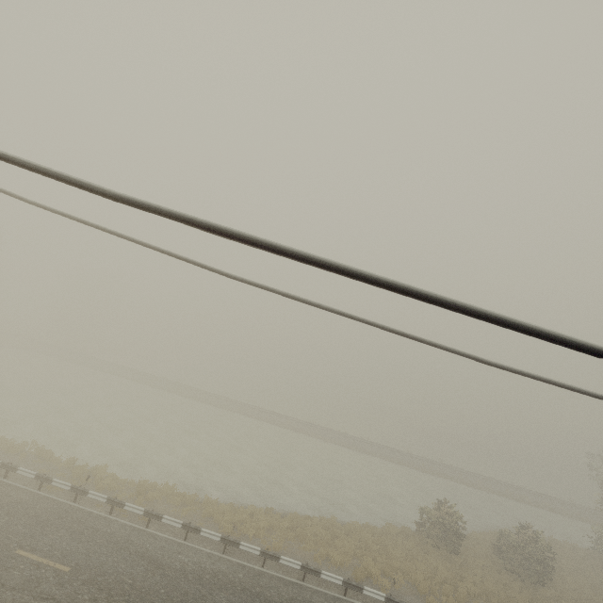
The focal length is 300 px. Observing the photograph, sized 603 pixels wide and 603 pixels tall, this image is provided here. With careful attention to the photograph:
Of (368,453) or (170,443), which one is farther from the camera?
(368,453)

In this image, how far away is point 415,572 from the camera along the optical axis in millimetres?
17312

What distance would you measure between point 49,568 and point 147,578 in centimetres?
350

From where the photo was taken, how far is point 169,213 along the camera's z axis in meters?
2.14

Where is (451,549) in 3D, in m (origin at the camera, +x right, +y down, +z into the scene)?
(10.16, 16.78, 20.38)

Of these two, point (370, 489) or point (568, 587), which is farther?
point (370, 489)

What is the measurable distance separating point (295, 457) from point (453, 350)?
109 feet

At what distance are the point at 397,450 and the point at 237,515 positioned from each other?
33993mm

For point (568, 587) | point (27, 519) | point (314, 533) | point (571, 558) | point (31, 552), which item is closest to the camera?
point (31, 552)

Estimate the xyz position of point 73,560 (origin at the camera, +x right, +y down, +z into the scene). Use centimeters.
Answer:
(-894, 1012, 1180)

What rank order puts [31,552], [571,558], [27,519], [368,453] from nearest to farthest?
[31,552] → [27,519] → [571,558] → [368,453]

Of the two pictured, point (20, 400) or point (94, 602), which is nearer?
point (94, 602)

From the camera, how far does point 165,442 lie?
2773cm

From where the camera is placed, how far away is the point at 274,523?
1812cm

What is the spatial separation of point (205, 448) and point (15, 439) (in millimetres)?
14097
